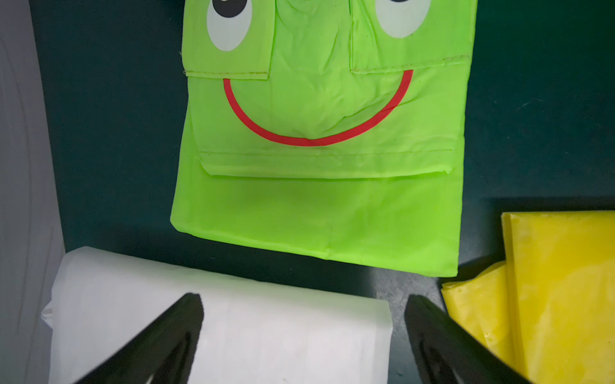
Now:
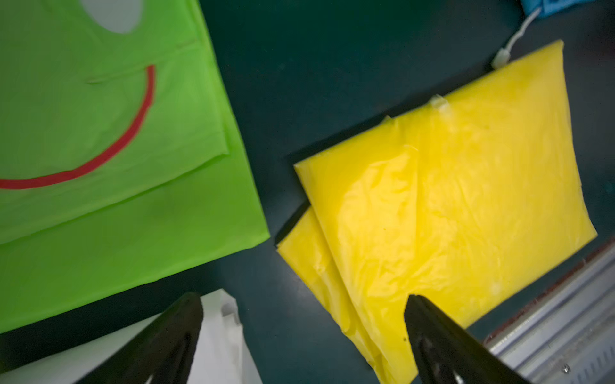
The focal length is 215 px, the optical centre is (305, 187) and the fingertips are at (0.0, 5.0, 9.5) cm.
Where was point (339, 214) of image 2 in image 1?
[552, 292]
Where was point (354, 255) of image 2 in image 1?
[552, 349]
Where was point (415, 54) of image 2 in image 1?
out of view
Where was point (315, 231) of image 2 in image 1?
[499, 292]
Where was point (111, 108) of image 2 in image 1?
[361, 98]
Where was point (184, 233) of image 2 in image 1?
[372, 231]
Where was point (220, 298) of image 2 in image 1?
[390, 312]
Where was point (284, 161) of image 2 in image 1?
[485, 203]
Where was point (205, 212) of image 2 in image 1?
[400, 220]
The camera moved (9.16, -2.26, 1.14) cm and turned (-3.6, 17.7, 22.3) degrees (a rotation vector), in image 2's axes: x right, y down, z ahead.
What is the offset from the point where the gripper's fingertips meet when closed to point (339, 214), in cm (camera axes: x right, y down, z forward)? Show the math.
Match in image 1: (552, 292)
Lens distortion: small
Corrected for the turn = (552, 292) rotated by (3.6, -17.7, -22.3) degrees = (447, 189)
Shift in x = 447 − 339 = 108 px
Pixels from centre = 447 − 305 = 142 px
Depth = (focal length × move right − pixels from centre × move ahead) ÷ shift = (215 × 9.16 − 142 × 1.14) ÷ 108 = (1969.4 − 161.88) ÷ 108 = 1807.52 ÷ 108 = 16.7 cm
Right of the camera = (x − centre x) × depth ÷ focal length = (339 − 305) × 16.7 ÷ 215 = 2.6 cm
Down from the camera = (y − centre y) × depth ÷ focal length = (214 − 187) × 16.7 ÷ 215 = 2.1 cm
From the fingertips = (right, down, depth) − fingertips = (2.6, 2.1, 16.7) − (0.0, 5.0, 9.5) = (2.6, -2.9, 7.2) cm
Between the fingers? no
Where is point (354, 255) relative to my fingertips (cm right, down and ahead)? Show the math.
Match in image 1: (552, 349)
Lens distortion: small
Corrected for the turn = (552, 349) rotated by (3.6, -17.7, -22.3) degrees = (458, 227)
Shift in x = 458 − 354 = 104 px
Pixels from centre = 458 − 305 = 153 px
Depth = (focal length × move right − pixels from centre × move ahead) ÷ shift = (215 × 9.16 − 153 × 1.14) ÷ 104 = (1969.4 − 174.42) ÷ 104 = 1794.98 ÷ 104 = 17.3 cm
Right of the camera ≈ 4.0 cm
Down from the camera ≈ 5.1 cm
From the fingertips = (right, down, depth) − fingertips = (4.0, 5.1, 17.3) − (0.0, 5.0, 9.5) = (4.0, 0.1, 7.8) cm
Between the fingers? no
